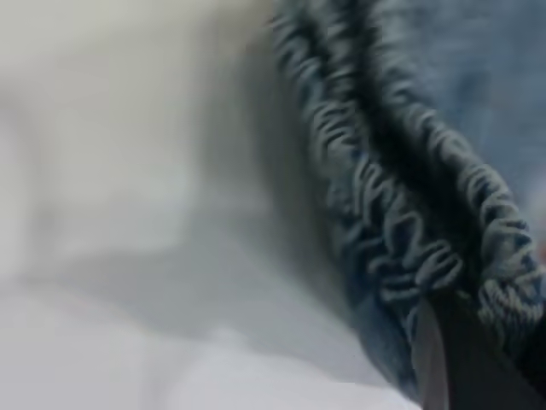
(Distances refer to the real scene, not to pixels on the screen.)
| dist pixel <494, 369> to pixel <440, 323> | 1.8 centimetres. |
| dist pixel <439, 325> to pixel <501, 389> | 2.4 centimetres. |
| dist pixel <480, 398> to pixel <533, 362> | 2.0 centimetres. |
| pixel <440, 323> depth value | 10.9 centimetres. |
